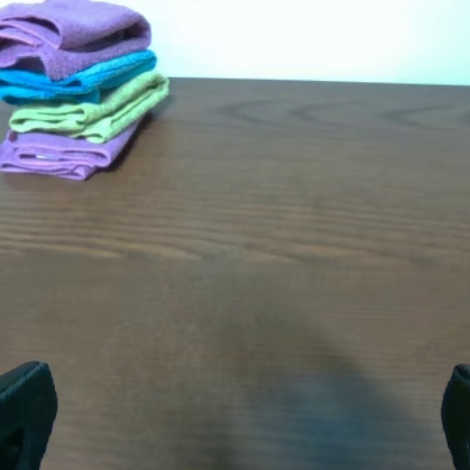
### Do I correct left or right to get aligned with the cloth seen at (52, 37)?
Left.

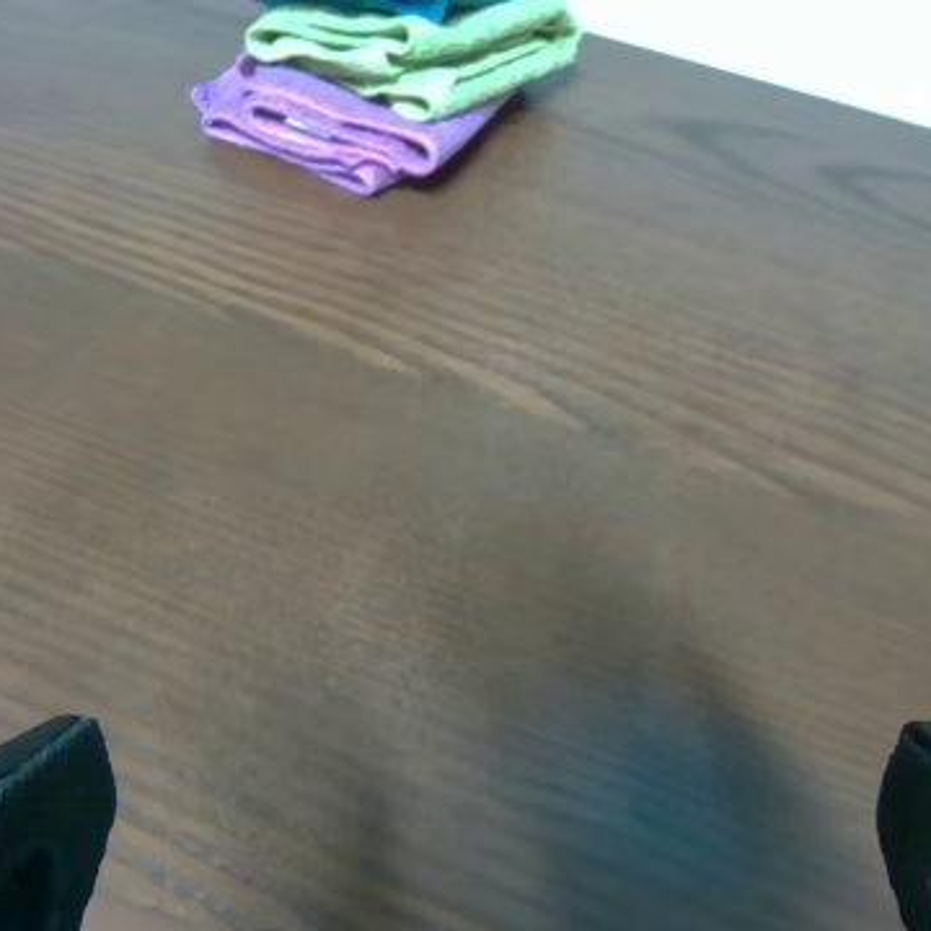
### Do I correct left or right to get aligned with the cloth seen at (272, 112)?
Left.

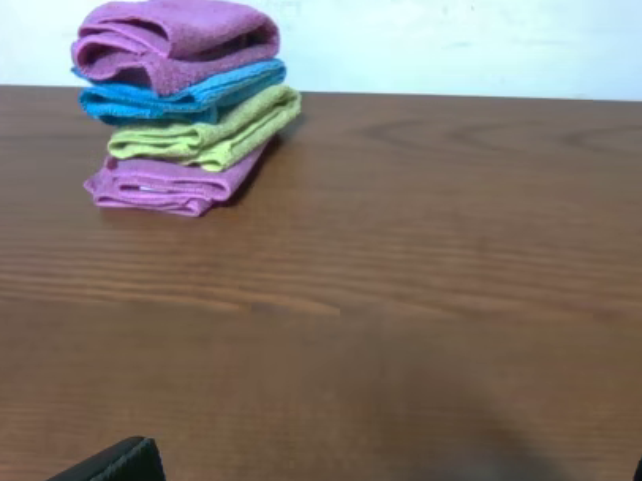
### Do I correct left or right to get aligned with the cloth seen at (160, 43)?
Left.

